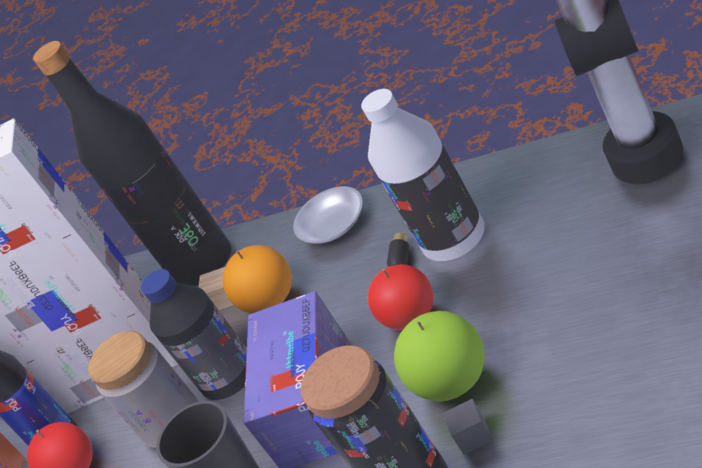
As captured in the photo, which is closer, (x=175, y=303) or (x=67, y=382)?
(x=175, y=303)

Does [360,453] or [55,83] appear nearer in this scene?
[360,453]

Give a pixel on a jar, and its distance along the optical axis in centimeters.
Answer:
[138, 384], 127.4 centimeters

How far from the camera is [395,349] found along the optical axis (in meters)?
1.198

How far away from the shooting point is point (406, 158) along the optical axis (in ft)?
4.137

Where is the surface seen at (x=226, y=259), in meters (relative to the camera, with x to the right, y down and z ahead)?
(-0.133, 0.028, 1.494)

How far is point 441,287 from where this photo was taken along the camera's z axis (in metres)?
1.319

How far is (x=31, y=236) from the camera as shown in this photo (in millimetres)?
1287

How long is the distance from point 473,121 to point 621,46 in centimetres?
176.6

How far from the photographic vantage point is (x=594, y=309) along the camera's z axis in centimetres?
121.3

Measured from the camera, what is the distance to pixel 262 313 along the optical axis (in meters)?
1.289

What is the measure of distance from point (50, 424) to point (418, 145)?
446mm

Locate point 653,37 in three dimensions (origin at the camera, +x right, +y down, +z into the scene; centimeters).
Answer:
(62.6, -40.7, 289.4)

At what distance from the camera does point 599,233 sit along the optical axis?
127.6 cm

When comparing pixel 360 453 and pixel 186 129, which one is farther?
pixel 186 129

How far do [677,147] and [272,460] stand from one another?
46.8 cm

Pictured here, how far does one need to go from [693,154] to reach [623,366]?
0.815ft

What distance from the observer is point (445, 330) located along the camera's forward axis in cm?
117.6
